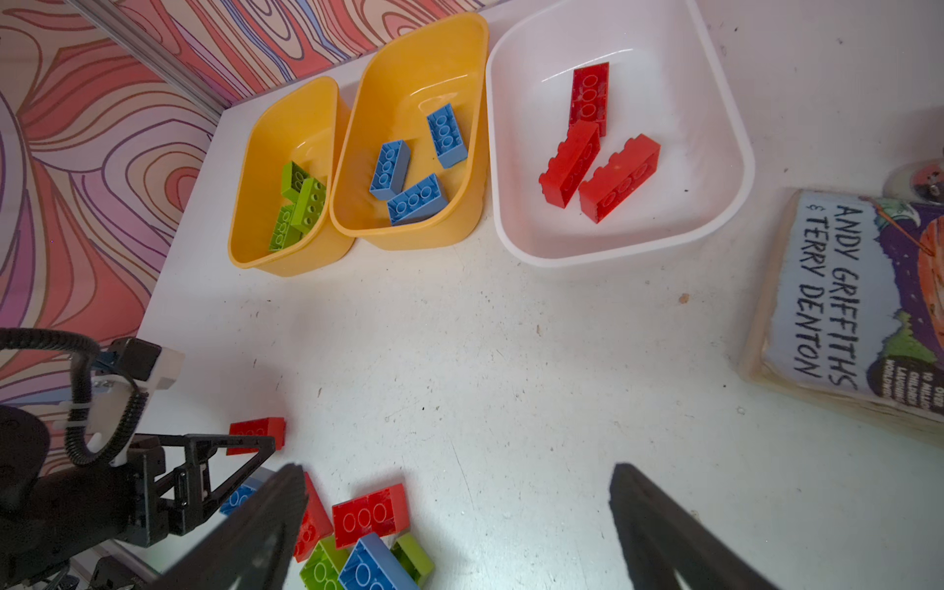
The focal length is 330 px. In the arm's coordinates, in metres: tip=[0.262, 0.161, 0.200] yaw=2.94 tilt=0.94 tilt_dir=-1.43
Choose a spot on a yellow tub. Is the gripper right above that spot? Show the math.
Yellow tub: pixel (424, 72)
Where the gripper would land: (554, 453)
Offset right in the image: about -0.103 m
Offset up in the image: about 0.410 m
Image right, in the arm's axes = (cos(yaw), sin(yaw)) = (cos(2.94), sin(2.94)) = (-0.980, 0.200)
Image up, in the arm's axes = (-sin(yaw), cos(yaw)) = (-0.200, -0.980)
Move = offset right * image right + offset up * image up = -0.103 * (-0.980, 0.200) + 0.410 * (-0.200, -0.980) = (0.019, -0.422) m
Goal = tip + move = (0.262, 0.161) + (0.019, -0.422) = (0.281, -0.261) m
Length of the move = sqrt(0.019^2 + (-0.422)^2) = 0.422 m
Lined up (within 0.02 m)? 0.422 >= 0.02, so no
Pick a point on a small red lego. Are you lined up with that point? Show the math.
Small red lego: pixel (631, 166)
Where the gripper would land: (554, 453)
Offset right in the image: about 0.089 m
Offset up in the image: about 0.195 m
Image right, in the arm's axes = (cos(yaw), sin(yaw)) = (cos(2.94), sin(2.94)) = (-0.980, 0.200)
Image up, in the arm's axes = (-sin(yaw), cos(yaw)) = (-0.200, -0.980)
Move = offset right * image right + offset up * image up = 0.089 * (-0.980, 0.200) + 0.195 * (-0.200, -0.980) = (-0.126, -0.173) m
Goal = tip + move = (0.262, 0.161) + (-0.126, -0.173) = (0.136, -0.012) m
Length of the move = sqrt((-0.126)^2 + (-0.173)^2) = 0.214 m
Lined up (within 0.02 m)? 0.214 >= 0.02, so no
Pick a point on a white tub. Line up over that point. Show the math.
White tub: pixel (670, 93)
Where the gripper would land: (554, 453)
Offset right in the image: about 0.136 m
Offset up in the image: about 0.273 m
Image right, in the arm's axes = (cos(yaw), sin(yaw)) = (cos(2.94), sin(2.94)) = (-0.980, 0.200)
Image up, in the arm's axes = (-sin(yaw), cos(yaw)) = (-0.200, -0.980)
Move = offset right * image right + offset up * image up = 0.136 * (-0.980, 0.200) + 0.273 * (-0.200, -0.980) = (-0.188, -0.240) m
Goal = tip + move = (0.262, 0.161) + (-0.188, -0.240) = (0.074, -0.079) m
Length of the move = sqrt((-0.188)^2 + (-0.240)^2) = 0.305 m
Lined up before moving (within 0.02 m)? 0.305 >= 0.02, so no
